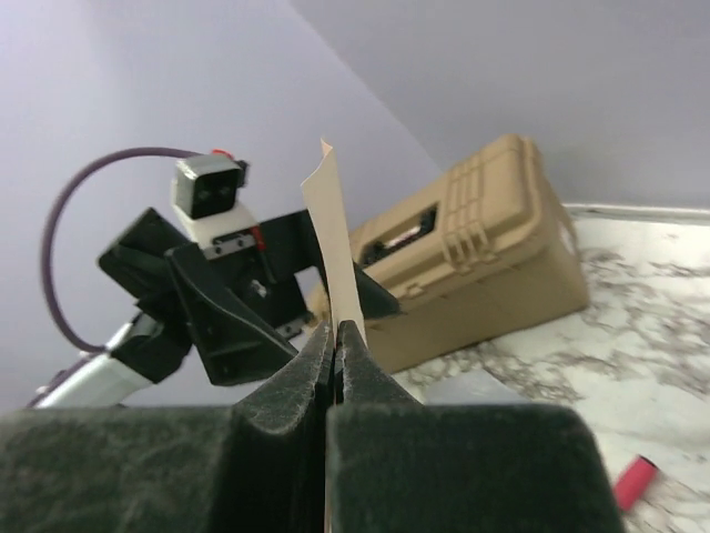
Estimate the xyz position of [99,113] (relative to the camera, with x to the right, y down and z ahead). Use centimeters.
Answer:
(-46.8, -28.1, 77.7)

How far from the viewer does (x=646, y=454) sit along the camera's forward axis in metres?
0.453

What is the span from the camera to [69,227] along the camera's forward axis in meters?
0.781

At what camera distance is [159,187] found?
0.825m

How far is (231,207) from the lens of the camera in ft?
1.160

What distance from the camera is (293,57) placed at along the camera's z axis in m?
0.888

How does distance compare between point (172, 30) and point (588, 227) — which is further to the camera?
point (172, 30)

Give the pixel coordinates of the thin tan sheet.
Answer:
(334, 232)

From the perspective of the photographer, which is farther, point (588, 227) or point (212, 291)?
point (588, 227)

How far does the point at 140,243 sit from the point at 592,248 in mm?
647

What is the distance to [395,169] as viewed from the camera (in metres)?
1.010

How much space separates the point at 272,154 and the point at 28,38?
442mm

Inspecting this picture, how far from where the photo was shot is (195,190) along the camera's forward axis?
32.1cm

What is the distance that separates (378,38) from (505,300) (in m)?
0.529

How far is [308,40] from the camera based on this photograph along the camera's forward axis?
894mm

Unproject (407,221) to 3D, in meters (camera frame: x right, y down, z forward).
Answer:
(0.082, -0.080, 0.723)

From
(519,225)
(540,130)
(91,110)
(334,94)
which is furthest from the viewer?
(334,94)

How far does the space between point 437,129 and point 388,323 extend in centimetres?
44.9
